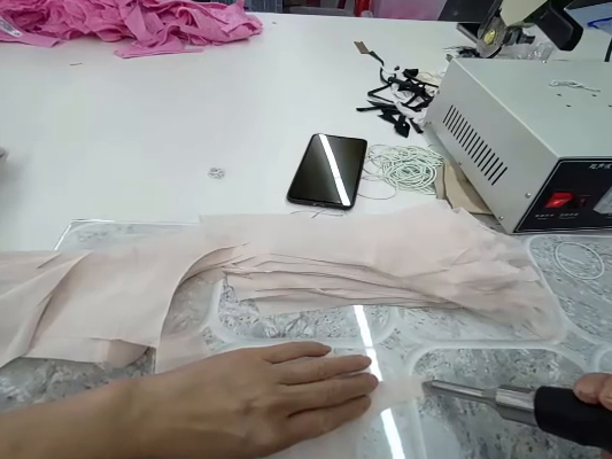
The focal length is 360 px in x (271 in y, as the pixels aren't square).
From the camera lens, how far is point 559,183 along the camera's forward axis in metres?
0.335

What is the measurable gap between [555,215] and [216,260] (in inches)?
13.65

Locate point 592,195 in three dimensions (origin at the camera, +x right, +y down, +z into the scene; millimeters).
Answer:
(288, -46, 352)

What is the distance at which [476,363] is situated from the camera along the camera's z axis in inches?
11.14

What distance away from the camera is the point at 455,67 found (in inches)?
18.17

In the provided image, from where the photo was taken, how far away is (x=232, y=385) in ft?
0.684

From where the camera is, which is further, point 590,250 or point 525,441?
point 590,250

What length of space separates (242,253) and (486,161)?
31.1 cm

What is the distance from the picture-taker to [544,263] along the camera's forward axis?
1.190 feet

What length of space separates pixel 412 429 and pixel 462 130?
1.404ft

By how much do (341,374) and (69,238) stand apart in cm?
28.8

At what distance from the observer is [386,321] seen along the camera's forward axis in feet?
0.988

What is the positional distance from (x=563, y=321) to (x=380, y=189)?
252mm

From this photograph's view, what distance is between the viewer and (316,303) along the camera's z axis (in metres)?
0.304

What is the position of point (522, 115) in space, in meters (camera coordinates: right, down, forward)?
(0.222, -0.155, 0.359)

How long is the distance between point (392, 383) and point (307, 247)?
0.502 feet

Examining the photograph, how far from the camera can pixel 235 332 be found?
286mm

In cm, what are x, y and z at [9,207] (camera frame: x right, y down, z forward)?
(-31.5, -3.1, 39.5)

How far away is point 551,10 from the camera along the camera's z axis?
597mm
